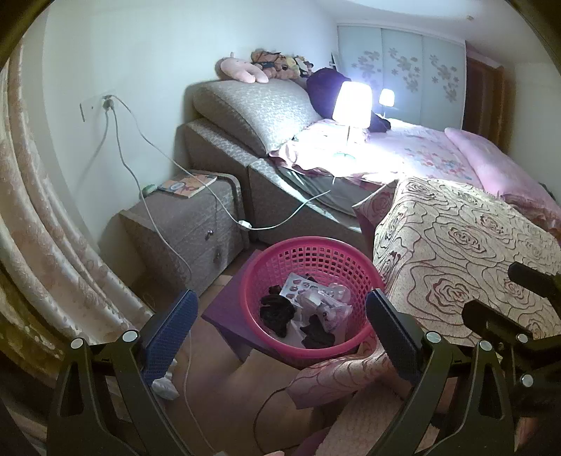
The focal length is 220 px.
closer to camera (point (232, 191) vs point (373, 175)): Point (373, 175)
distance point (410, 375) to point (232, 191): 93.3 centimetres
foreground pick, point (333, 57) vs point (204, 386): Point (204, 386)
